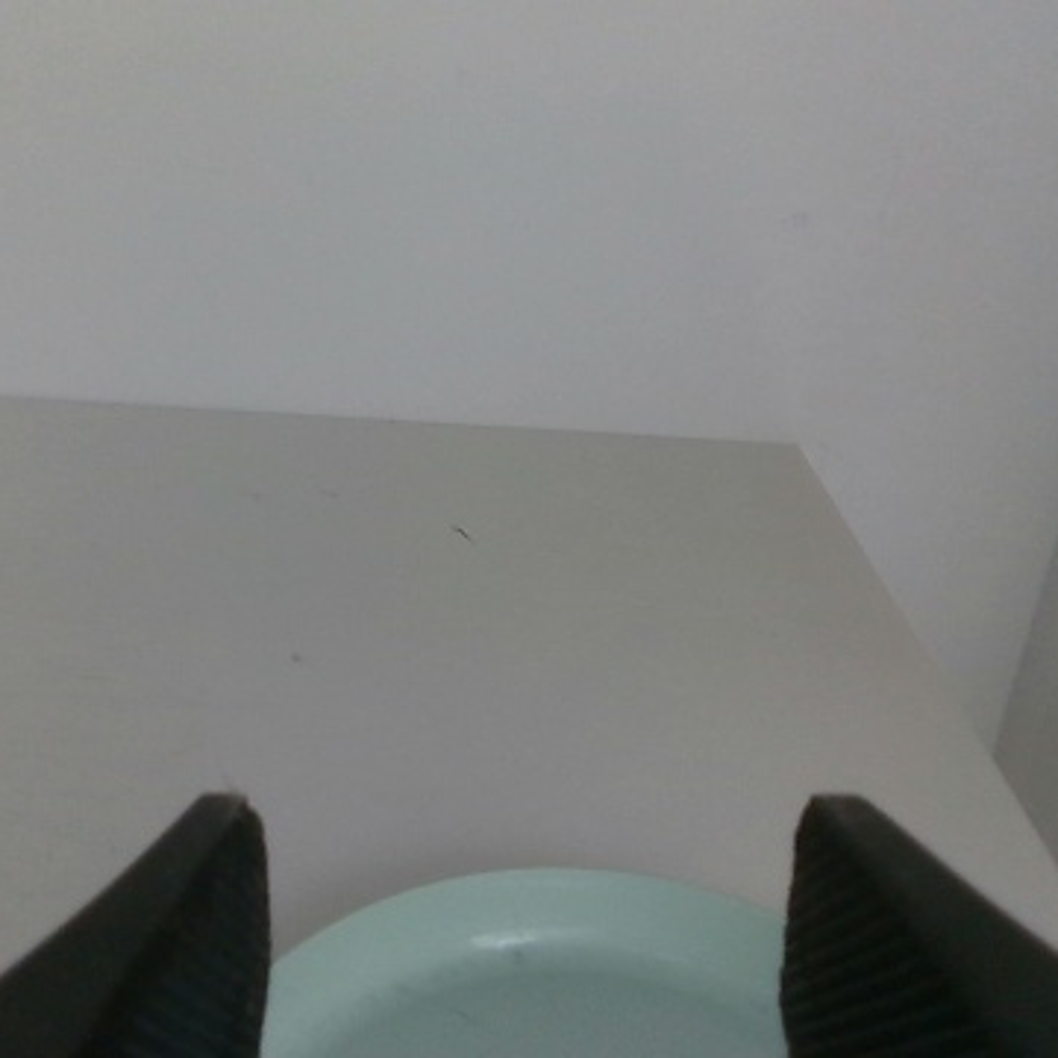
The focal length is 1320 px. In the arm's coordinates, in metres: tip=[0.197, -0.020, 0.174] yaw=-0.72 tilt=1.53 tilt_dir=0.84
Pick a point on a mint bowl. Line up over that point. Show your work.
Mint bowl: at (527, 985)
Going straight down, the gripper lands: below the picture
Error right in the picture: about 0.016 m
Error up in the picture: about 0.161 m
Picture right, in the arm's axes = (cos(yaw), sin(yaw)) = (cos(-0.72), sin(-0.72)) = (0.752, -0.659)
Picture up, in the arm's axes = (-sin(yaw), cos(yaw)) = (0.659, 0.752)
Move = error right * picture right + error up * picture up = 0.016 * (0.752, -0.659) + 0.161 * (0.659, 0.752) = (0.118, 0.111) m
New position = tip + move = (0.197, -0.020) + (0.118, 0.111) = (0.315, 0.091) m
Distance to move = sqrt(0.118^2 + 0.111^2) = 0.162 m
Lined up before the move (within 0.02 m)? 0.162 >= 0.02, so no
